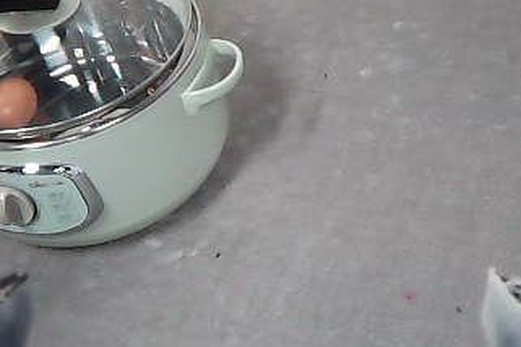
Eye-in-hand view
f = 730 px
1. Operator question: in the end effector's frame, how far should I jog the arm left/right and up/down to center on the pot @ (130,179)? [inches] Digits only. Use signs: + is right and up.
-4.2, -5.9
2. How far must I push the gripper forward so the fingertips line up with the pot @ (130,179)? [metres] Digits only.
0.397
